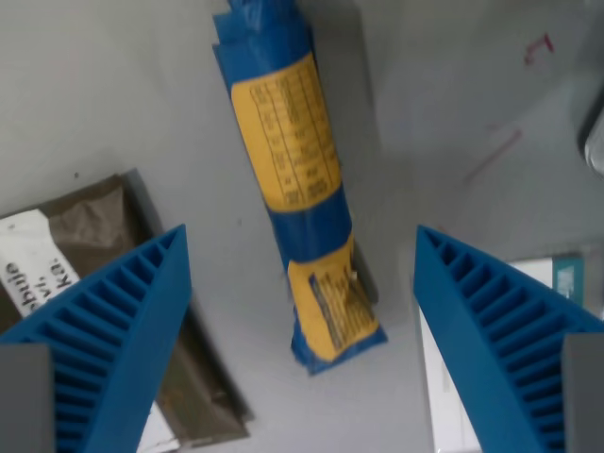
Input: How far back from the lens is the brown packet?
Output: ~9.5 inches
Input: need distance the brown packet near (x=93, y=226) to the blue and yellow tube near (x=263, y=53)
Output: ~4.3 inches
